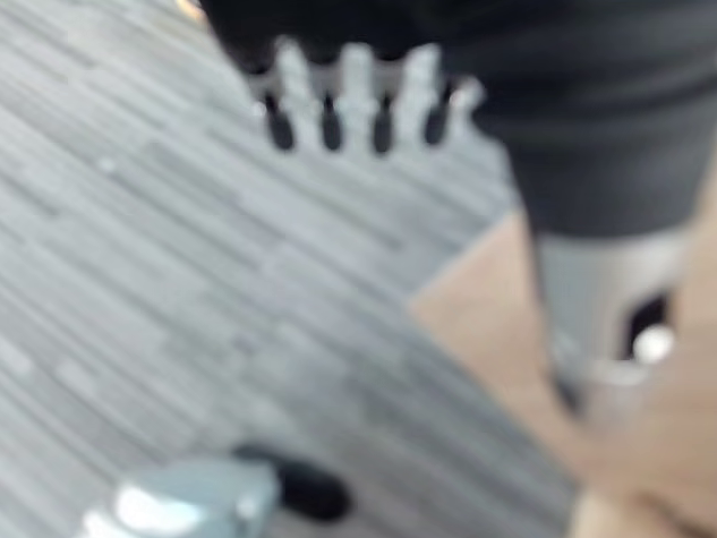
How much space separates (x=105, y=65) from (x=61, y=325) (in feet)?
1.955

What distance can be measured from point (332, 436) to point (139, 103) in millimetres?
768

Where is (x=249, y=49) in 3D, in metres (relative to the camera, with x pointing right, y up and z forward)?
(-0.027, 0.055, 0.093)

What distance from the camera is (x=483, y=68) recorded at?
0.081 metres

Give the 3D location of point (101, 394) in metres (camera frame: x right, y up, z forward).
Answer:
(-0.374, -0.184, 0.514)

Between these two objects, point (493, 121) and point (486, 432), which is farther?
point (486, 432)

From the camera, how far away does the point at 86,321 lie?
558 millimetres

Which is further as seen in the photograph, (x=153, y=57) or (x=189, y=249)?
(x=153, y=57)

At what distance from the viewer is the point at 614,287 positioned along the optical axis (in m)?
0.101

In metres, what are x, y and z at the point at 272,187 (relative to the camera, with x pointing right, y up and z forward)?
(-0.169, 0.159, 0.712)

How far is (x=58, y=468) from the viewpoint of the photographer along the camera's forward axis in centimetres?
46.7

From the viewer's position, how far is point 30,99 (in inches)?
29.25

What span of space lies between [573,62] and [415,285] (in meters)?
0.576

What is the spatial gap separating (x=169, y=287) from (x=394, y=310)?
15.03 inches

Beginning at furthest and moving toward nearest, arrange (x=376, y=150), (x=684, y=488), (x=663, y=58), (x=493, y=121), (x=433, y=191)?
(x=433, y=191)
(x=684, y=488)
(x=376, y=150)
(x=493, y=121)
(x=663, y=58)

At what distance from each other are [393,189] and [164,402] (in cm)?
55.7

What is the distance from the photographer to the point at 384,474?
19.65 inches

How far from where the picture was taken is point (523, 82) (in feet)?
0.288

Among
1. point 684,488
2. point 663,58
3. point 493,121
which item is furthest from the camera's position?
point 684,488

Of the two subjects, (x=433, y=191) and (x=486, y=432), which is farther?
(x=433, y=191)

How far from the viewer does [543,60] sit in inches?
3.20

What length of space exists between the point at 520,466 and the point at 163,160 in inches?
32.74

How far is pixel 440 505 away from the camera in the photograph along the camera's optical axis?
19.20 inches
